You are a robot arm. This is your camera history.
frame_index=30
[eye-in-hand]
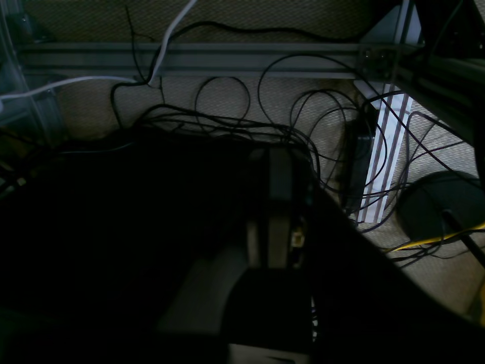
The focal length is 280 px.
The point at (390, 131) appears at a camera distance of 55.4 cm.
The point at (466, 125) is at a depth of 23.2 cm.
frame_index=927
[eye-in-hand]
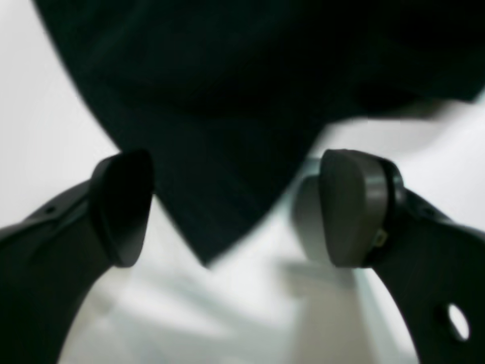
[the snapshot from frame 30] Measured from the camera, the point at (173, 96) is 67.7 cm away.
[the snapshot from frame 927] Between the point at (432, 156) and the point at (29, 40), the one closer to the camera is the point at (432, 156).
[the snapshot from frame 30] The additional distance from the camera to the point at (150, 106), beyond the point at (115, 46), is 10.6 cm.
